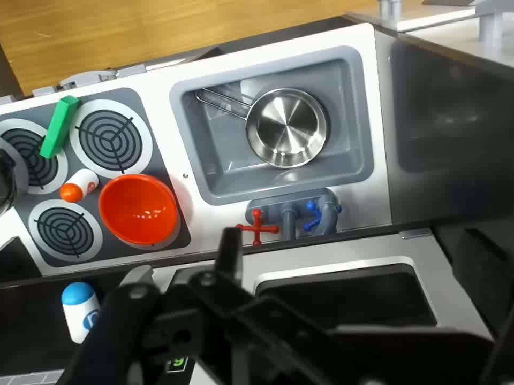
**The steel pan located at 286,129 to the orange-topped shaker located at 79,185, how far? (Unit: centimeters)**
Approximately 30.2 cm.

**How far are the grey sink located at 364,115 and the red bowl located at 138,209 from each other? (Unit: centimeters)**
I'd say 34.8 cm.

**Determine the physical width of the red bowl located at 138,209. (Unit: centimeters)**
The red bowl located at 138,209: about 11.3 cm.

